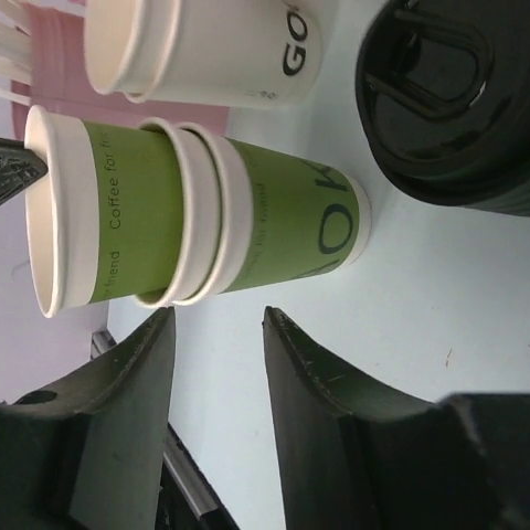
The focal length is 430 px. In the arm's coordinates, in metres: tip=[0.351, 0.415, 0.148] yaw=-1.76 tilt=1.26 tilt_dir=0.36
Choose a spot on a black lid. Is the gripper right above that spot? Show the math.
Black lid: pixel (464, 88)
Where the gripper would land: (435, 308)
Gap right in the image ≈ 0.056 m
Gap up in the image ≈ 0.072 m
Image right, in the arm's axes = (cos(yaw), sin(yaw)) = (cos(-1.76), sin(-1.76)) = (-0.188, -0.982)
Image up, in the arm's axes = (-sin(yaw), cos(yaw)) = (0.982, -0.188)
Move = gap right · image right + gap up · image up = 0.056 · (-0.188, -0.982) + 0.072 · (0.982, -0.188) = (0.060, -0.069) m
Goal = tip + move = (0.351, 0.415) + (0.060, -0.069) = (0.411, 0.346) m
Distance to move = √(0.060² + (-0.069)²) = 0.091 m
Lined up (within 0.02 m)? 0.091 ≥ 0.02, so no
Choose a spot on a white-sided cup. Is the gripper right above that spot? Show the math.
White-sided cup: pixel (201, 204)
Where the gripper would land: (435, 308)
Gap right in the image ≈ -0.019 m
Gap up in the image ≈ 0.043 m
Image right, in the arm's axes = (cos(yaw), sin(yaw)) = (cos(-1.76), sin(-1.76)) = (-0.188, -0.982)
Image up, in the arm's axes = (-sin(yaw), cos(yaw)) = (0.982, -0.188)
Move = gap right · image right + gap up · image up = -0.019 · (-0.188, -0.982) + 0.043 · (0.982, -0.188) = (0.046, 0.011) m
Goal = tip + move = (0.351, 0.415) + (0.046, 0.011) = (0.397, 0.426) m
Distance to move = √(0.046² + 0.011²) = 0.047 m
Lined up (within 0.02 m)? 0.047 ≥ 0.02, so no
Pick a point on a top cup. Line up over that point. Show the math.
Top cup: pixel (225, 52)
Where the gripper would land: (435, 308)
Gap right in the image ≈ -0.057 m
Gap up in the image ≈ 0.136 m
Image right, in the arm's axes = (cos(yaw), sin(yaw)) = (cos(-1.76), sin(-1.76)) = (-0.188, -0.982)
Image up, in the arm's axes = (-sin(yaw), cos(yaw)) = (0.982, -0.188)
Move = gap right · image right + gap up · image up = -0.057 · (-0.188, -0.982) + 0.136 · (0.982, -0.188) = (0.144, 0.030) m
Goal = tip + move = (0.351, 0.415) + (0.144, 0.030) = (0.495, 0.445) m
Distance to move = √(0.144² + 0.030²) = 0.147 m
Lined up already (within 0.02 m)? 0.147 ≥ 0.02, so no
